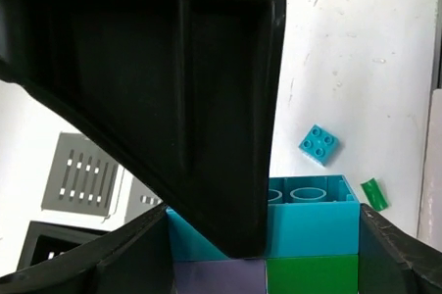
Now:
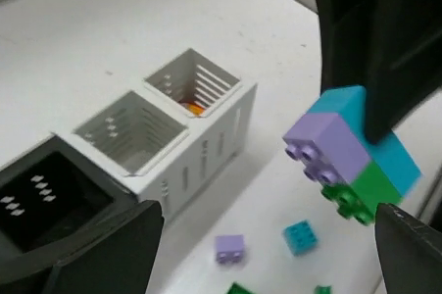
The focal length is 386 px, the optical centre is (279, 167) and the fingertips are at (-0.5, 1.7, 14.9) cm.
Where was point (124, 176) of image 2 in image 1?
[101, 222]
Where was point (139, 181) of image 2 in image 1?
[114, 219]
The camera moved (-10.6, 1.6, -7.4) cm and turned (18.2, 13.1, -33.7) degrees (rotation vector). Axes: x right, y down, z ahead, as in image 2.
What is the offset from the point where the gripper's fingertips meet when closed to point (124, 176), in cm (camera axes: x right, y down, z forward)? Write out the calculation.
Match in image 1: (101, 222)
Lens distortion: small
Without the rotation = (101, 222) rotated by (-18.2, -13.1, 33.7) degrees = (-72, 202)
Shift in x = -72 - 124 = -196 px
Pixels from centre = -72 - 279 = -351 px
Depth = (focal length * move right - pixels from centre * move ahead) / shift = (386 * (-10.6) - (-351) * (-7.4)) / (-196) = (-4091.6 - 2597.4) / (-196) = -6689 / (-196) = 34.1 cm
Right of the camera = (x - centre x) * depth / focal length = (124 - 279) * 34.1 / 386 = -13.7 cm
Down from the camera = (y - centre y) * depth / focal length = (176 - 167) * 34.1 / 386 = 0.8 cm
Offset = (right, down, depth) - fingertips = (-13.7, 0.8, 34.1) - (-0.5, 1.7, 14.9) = (-13.2, -0.9, 19.2) cm
Between the fingers? no
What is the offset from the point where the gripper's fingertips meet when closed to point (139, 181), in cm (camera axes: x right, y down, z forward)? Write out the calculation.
Match in image 1: (114, 219)
Lens distortion: small
Without the rotation = (114, 219) rotated by (-18.2, -13.1, 33.7) degrees = (-54, 208)
Shift in x = -54 - 139 = -193 px
Pixels from centre = -54 - 279 = -333 px
Depth = (focal length * move right - pixels from centre * move ahead) / shift = (386 * (-10.6) - (-333) * (-7.4)) / (-193) = (-4091.6 - 2464.2) / (-193) = -6555.8 / (-193) = 34.0 cm
Right of the camera = (x - centre x) * depth / focal length = (139 - 279) * 34.0 / 386 = -12.3 cm
Down from the camera = (y - centre y) * depth / focal length = (181 - 167) * 34.0 / 386 = 1.2 cm
Offset = (right, down, depth) - fingertips = (-12.3, 1.2, 34.0) - (-0.5, 1.7, 14.9) = (-11.8, -0.5, 19.1) cm
Between the fingers? no
